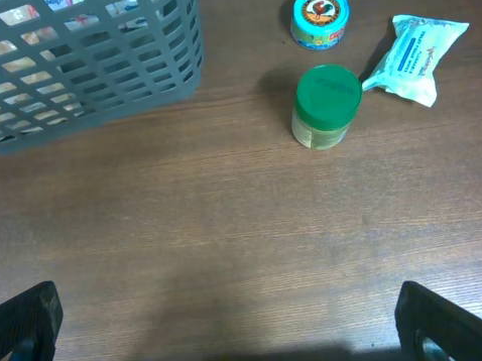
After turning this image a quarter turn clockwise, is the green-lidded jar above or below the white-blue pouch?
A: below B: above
B
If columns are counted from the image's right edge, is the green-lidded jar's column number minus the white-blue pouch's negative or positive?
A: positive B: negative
A
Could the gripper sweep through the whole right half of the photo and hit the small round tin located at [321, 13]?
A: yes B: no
A
